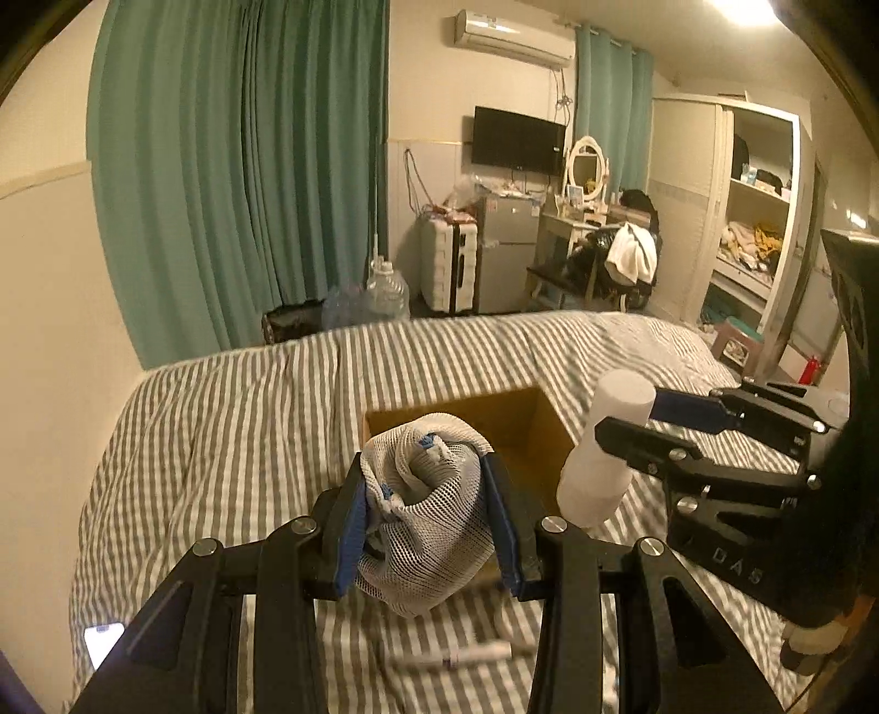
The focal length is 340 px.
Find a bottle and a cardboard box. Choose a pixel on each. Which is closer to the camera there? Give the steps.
Bottle: at (385, 296), depth ≈ 179.7 cm
Cardboard box: at (520, 422), depth ≈ 43.0 cm
Compare the depths: 43.0 < 179.7
Answer: cardboard box
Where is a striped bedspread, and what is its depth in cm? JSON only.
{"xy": [224, 447], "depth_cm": 38.2}
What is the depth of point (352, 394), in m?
0.53
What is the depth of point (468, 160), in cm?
198.1
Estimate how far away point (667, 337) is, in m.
0.75
